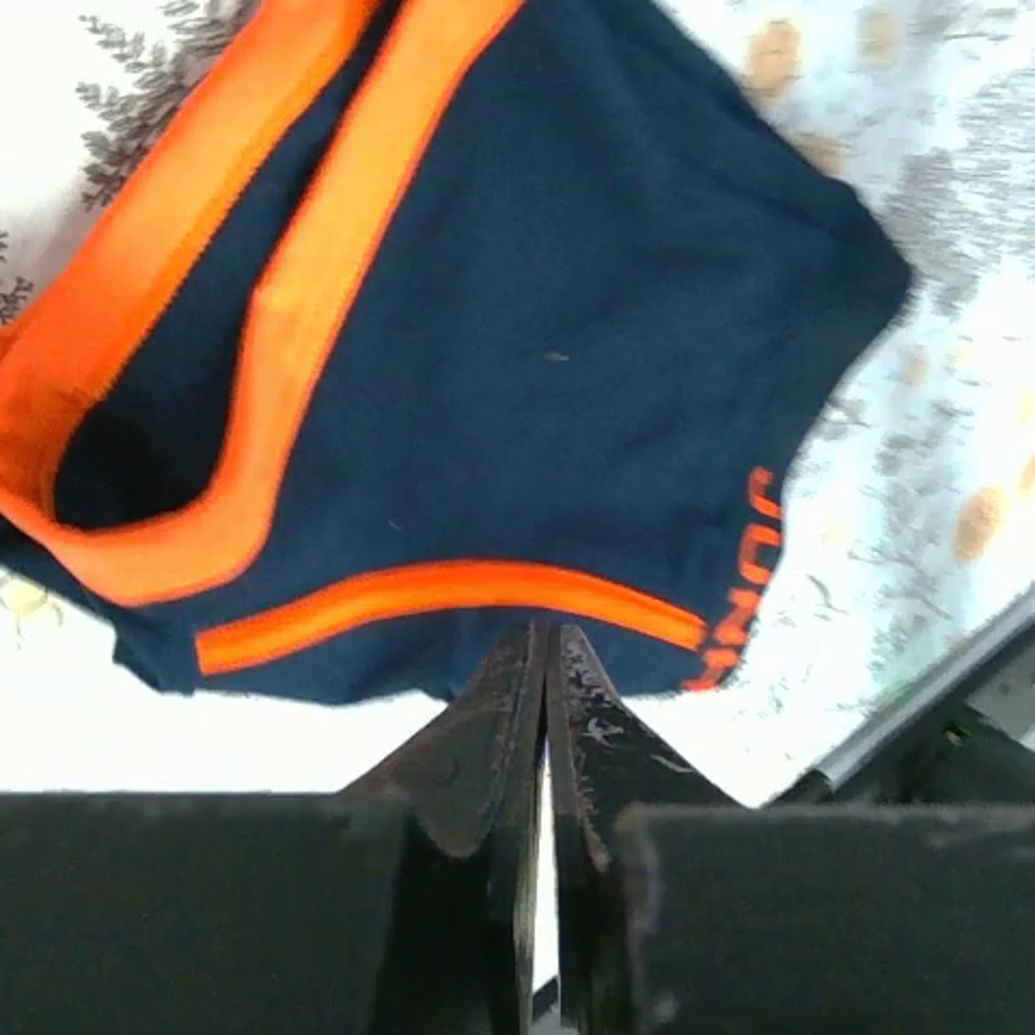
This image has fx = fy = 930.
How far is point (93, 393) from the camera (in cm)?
17.2
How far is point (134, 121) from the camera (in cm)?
17.6
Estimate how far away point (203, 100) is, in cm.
16.9
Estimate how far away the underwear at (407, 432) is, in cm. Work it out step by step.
Physical size ≈ 20.0 cm
Opposite edges: (170, 689), (732, 81)
Size in pixels = √((732 - 170)² + (689 - 81)²) = 828 px
Depth = focal length · physical size / size in pixels = 930 · 20.0 / 828 = 22.5 cm
